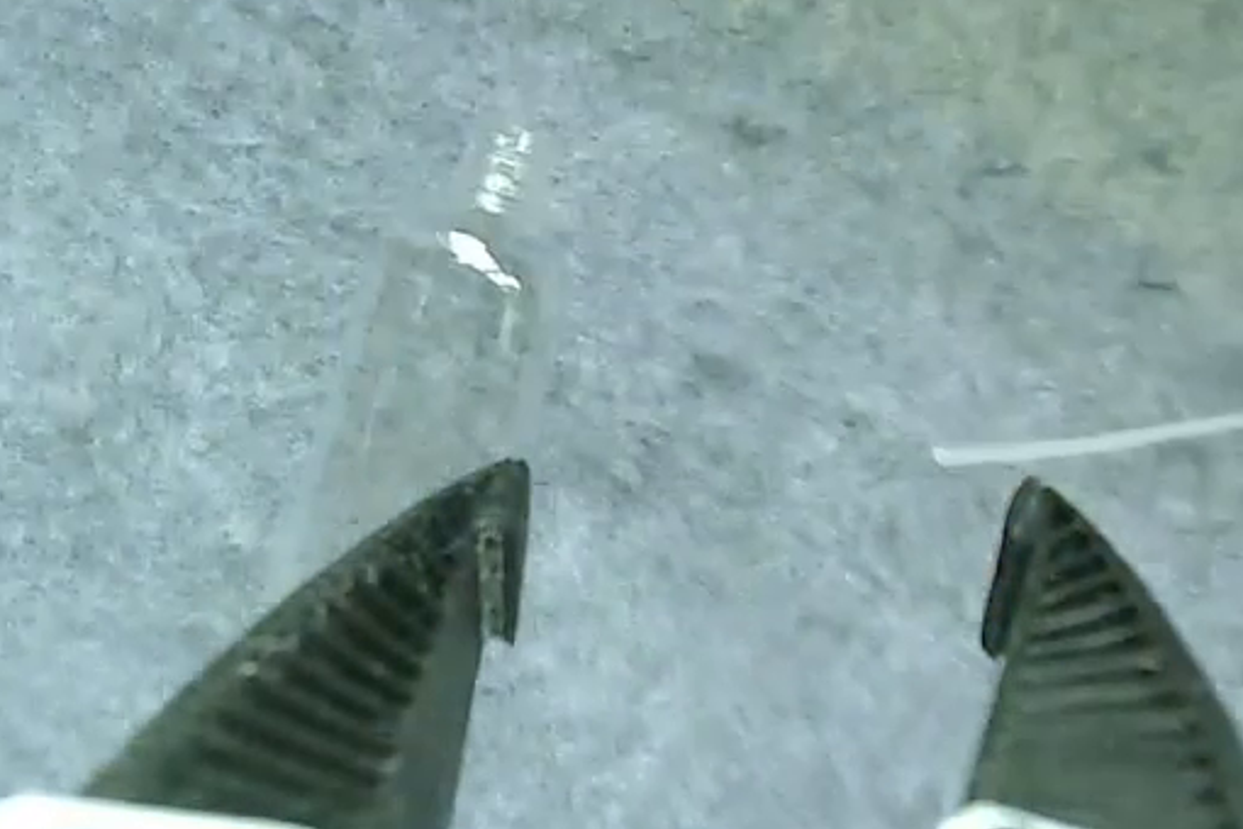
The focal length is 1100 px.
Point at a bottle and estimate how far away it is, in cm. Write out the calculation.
Pixel: (442, 369)
Edge pixels: (348, 342), (535, 412)
Apparent span = sqrt((535 - 348)**2 + (412 - 342)**2) = 200 px
True span ~ 4.5 cm
Distance = focal length * true span / apparent span = 1100 * 4.5 / 200 = 24.8 cm
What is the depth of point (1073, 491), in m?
0.24
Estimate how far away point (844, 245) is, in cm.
24.4
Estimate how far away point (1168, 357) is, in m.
0.24
